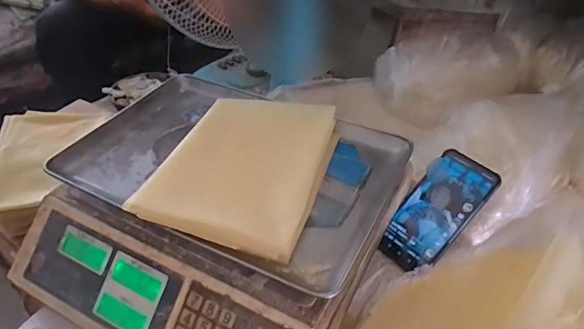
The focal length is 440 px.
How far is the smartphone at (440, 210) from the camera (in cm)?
52.2
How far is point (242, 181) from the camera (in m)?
0.440
